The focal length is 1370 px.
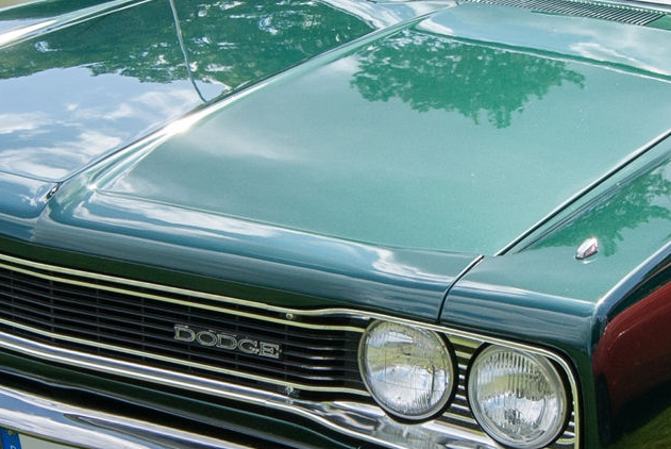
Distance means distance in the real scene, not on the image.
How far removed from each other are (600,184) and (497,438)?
1.55ft

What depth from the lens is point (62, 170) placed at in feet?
7.53

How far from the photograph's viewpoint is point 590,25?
2.90m

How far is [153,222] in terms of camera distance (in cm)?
213

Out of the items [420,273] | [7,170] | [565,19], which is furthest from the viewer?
[565,19]

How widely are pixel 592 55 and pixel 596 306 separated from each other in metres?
1.00

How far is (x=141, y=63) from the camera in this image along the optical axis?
2.76 meters

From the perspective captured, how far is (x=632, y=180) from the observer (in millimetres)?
2172

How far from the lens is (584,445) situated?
1.86 meters

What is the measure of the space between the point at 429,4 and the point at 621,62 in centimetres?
55

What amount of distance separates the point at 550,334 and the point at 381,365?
0.28 m

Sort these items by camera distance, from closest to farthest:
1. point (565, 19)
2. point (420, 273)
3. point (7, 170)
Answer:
point (420, 273) < point (7, 170) < point (565, 19)

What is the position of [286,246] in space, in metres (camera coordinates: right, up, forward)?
(-0.07, -0.03, 2.03)

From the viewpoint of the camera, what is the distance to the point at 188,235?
209cm

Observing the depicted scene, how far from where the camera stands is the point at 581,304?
6.03ft

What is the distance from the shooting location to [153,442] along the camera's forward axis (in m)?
2.16

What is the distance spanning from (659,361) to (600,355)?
13 centimetres

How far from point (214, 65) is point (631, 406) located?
1.22 m

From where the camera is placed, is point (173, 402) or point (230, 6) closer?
point (173, 402)

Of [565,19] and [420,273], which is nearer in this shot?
[420,273]

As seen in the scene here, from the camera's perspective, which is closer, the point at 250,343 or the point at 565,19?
the point at 250,343

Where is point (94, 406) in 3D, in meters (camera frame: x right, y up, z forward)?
(-0.39, -0.30, 2.26)

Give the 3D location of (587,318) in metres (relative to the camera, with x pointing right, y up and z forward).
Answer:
(0.34, -0.13, 1.82)
